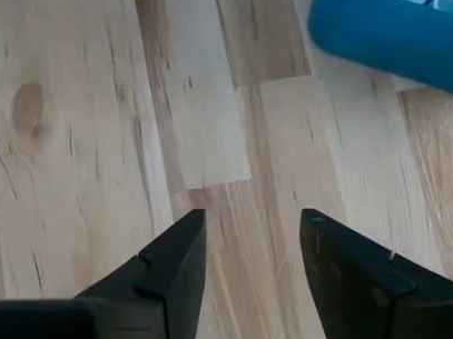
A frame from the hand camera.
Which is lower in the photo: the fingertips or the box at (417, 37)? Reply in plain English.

In the photo, the fingertips appear lower than the box at (417, 37).

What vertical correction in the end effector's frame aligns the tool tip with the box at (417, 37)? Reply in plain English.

Move 5.1 cm up.

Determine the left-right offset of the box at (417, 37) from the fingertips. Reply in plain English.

Something like 7.4 cm right.

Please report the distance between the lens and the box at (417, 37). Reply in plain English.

The box at (417, 37) sits about 15.7 cm away.

